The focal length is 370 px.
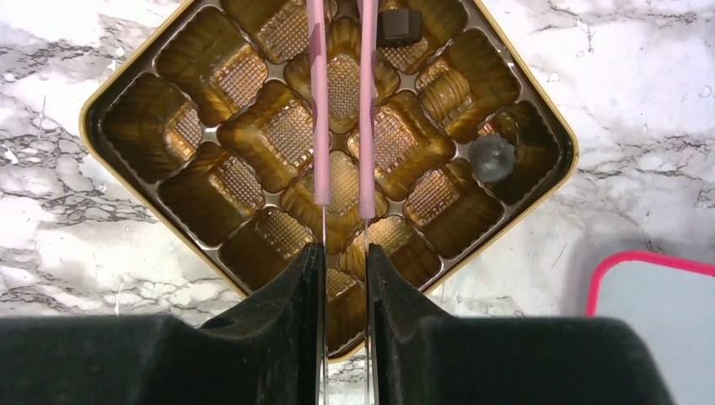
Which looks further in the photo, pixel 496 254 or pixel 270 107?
pixel 496 254

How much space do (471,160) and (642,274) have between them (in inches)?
5.15

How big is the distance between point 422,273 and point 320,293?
0.091 metres

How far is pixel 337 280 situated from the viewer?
243mm

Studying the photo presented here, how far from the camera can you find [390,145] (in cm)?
22.1

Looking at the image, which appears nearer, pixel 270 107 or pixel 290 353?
pixel 290 353

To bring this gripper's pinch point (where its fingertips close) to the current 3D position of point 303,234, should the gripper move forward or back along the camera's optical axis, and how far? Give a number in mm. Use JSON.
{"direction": "forward", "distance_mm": 73}

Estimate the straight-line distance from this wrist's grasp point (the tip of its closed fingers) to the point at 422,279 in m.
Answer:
0.067

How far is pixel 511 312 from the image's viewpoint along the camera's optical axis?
0.864 feet

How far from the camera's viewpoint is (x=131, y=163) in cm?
18.2

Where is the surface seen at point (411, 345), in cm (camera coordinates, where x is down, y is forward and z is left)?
(1.6, 4.1, -0.6)

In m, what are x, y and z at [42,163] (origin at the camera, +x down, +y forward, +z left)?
(-0.026, 0.225, 0.197)

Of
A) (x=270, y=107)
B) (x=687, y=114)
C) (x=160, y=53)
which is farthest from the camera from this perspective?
(x=687, y=114)

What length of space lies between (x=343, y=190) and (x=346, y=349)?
9.1cm

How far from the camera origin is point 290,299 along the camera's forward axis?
87 mm

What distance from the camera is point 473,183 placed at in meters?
0.201

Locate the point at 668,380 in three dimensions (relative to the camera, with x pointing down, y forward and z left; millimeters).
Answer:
(104, 216, -184)

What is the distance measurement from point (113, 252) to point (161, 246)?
0.105ft

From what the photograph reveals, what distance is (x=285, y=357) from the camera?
69 millimetres

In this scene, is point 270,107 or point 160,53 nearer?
point 160,53

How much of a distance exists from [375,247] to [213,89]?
0.141m

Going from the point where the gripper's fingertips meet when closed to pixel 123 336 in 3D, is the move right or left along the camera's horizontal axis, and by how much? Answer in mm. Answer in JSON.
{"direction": "left", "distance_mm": 16}

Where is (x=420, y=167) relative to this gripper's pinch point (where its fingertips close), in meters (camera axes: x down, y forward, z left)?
(-0.039, 0.053, -0.039)

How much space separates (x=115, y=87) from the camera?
167 millimetres

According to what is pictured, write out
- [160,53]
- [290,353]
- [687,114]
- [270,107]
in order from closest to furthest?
[290,353]
[160,53]
[270,107]
[687,114]

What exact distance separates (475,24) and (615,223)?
0.177 meters

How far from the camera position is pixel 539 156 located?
19.7 centimetres
